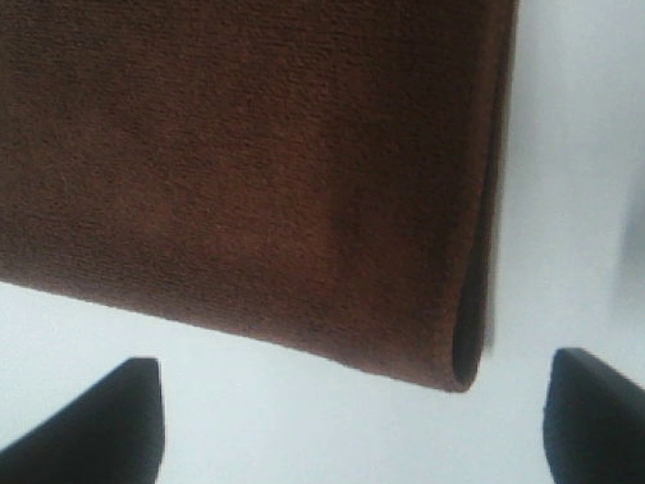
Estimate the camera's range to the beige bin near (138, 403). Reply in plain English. The camera can't see the beige bin from here.
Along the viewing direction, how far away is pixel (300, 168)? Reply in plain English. 0.169 meters from the camera.
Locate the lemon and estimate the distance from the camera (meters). The camera can't see the lemon from here.
